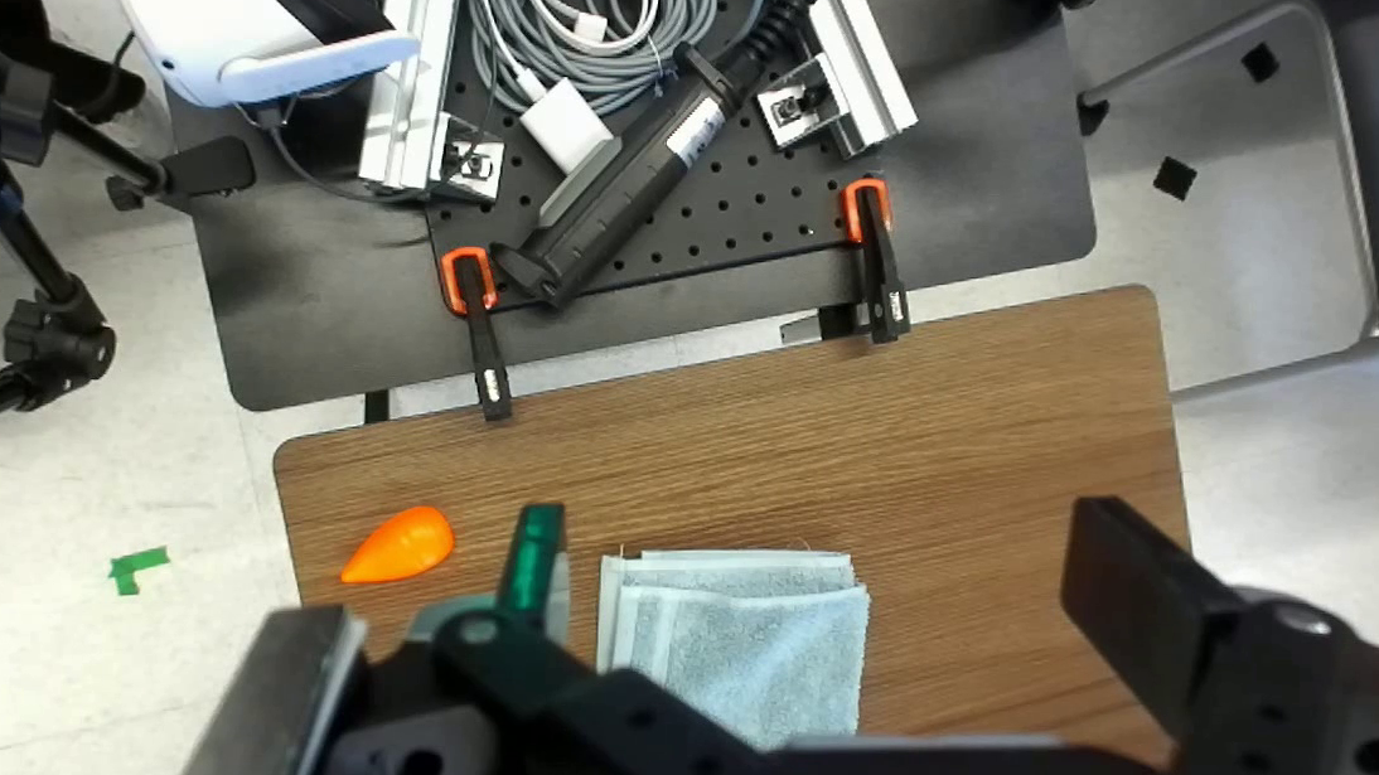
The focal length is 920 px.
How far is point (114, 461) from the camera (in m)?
1.303
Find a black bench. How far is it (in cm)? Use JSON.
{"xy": [982, 182], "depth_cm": 65.5}
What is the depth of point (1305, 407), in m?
1.382
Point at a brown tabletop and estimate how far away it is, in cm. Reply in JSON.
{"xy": [995, 421], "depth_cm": 66.3}
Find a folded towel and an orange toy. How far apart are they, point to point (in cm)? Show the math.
Folded towel: at (754, 640), depth ≈ 64.1 cm
Orange toy: at (402, 547), depth ≈ 59.1 cm
Difference across the image ≈ 24.0 cm
Depth difference = 64.1 − 59.1 = 5.0 cm
Total distance = √(difference across the image² + depth difference²) = √(24.0² + 5.0²) = 24.5 cm
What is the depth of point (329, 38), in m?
0.490
